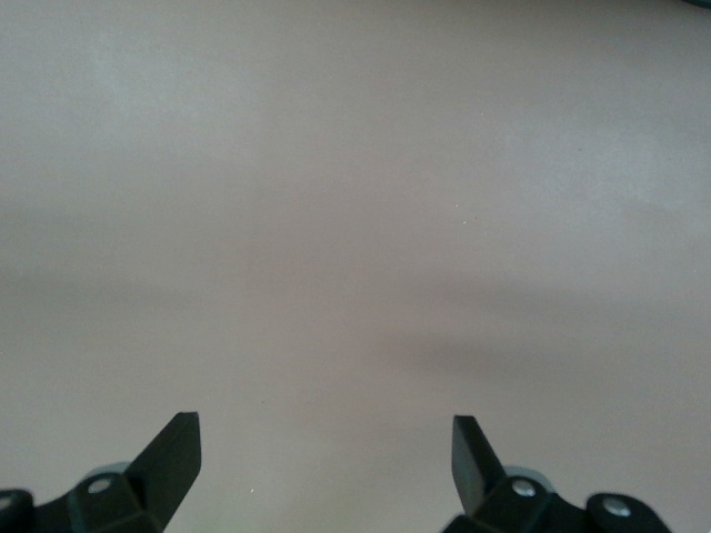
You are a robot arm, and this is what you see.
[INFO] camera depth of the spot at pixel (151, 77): 492 mm
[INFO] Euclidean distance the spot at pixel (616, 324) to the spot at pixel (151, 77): 659 mm
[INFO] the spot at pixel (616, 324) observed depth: 570 mm
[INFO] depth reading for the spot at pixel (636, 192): 535 mm
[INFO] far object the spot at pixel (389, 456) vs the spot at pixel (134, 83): The spot at pixel (389, 456)
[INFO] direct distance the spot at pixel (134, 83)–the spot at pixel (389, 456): 577 mm
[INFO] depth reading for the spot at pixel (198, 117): 503 mm
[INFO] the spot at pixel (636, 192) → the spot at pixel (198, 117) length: 544 mm
